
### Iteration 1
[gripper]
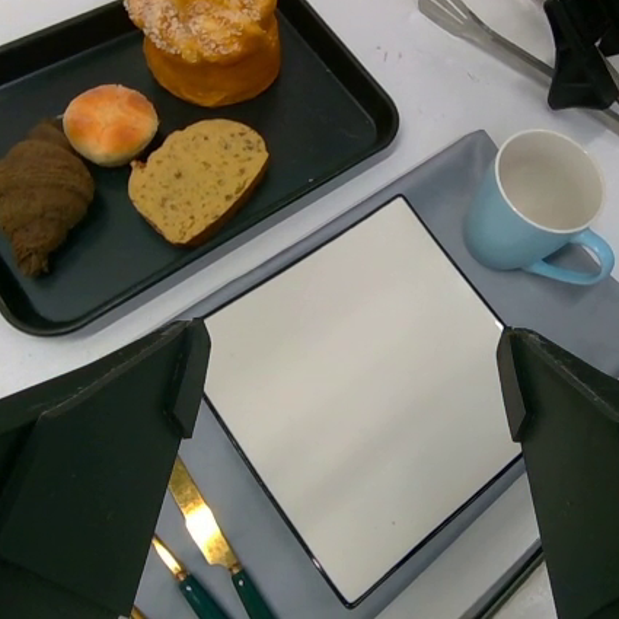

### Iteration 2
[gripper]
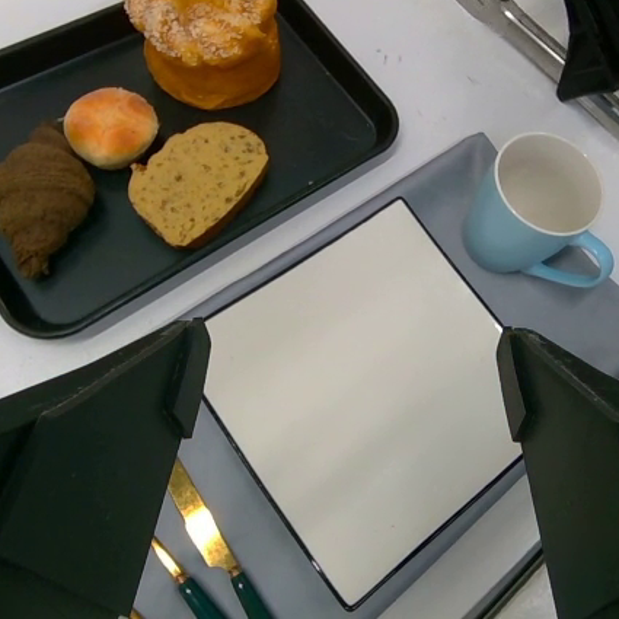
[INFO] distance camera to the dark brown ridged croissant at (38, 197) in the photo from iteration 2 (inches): 15.3
